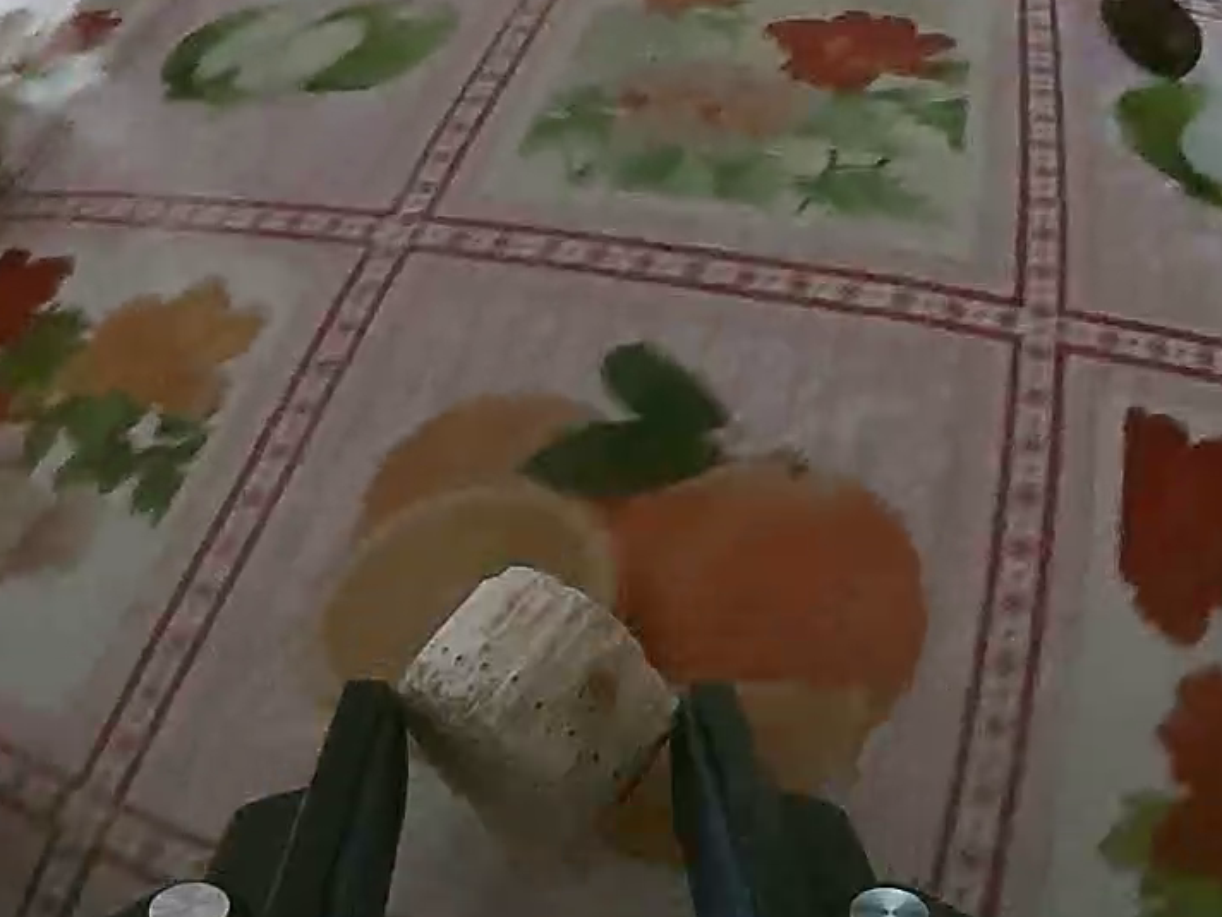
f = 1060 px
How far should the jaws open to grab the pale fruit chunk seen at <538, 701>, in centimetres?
2.7 cm.

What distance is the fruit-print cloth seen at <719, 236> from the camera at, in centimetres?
18.9 cm.

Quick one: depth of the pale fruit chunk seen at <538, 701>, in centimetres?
10.8 cm.

